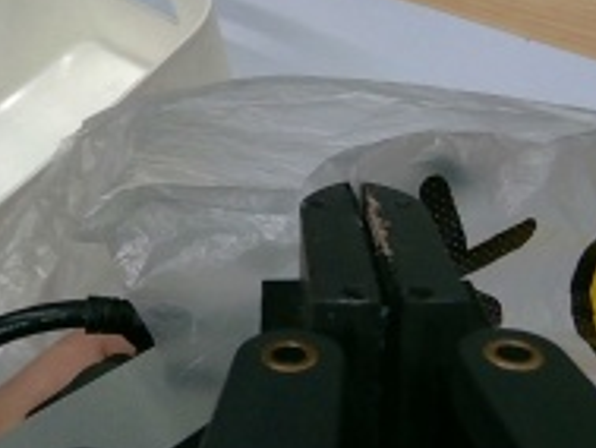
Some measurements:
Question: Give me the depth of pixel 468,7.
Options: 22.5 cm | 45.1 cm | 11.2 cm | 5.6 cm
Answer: 45.1 cm

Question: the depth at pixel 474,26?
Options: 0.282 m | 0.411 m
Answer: 0.411 m

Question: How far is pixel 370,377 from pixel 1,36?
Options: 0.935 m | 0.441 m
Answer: 0.441 m

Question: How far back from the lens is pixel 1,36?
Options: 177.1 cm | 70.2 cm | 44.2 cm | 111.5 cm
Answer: 44.2 cm

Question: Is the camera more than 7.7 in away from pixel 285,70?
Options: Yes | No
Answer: Yes

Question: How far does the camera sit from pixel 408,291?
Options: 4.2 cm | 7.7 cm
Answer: 7.7 cm

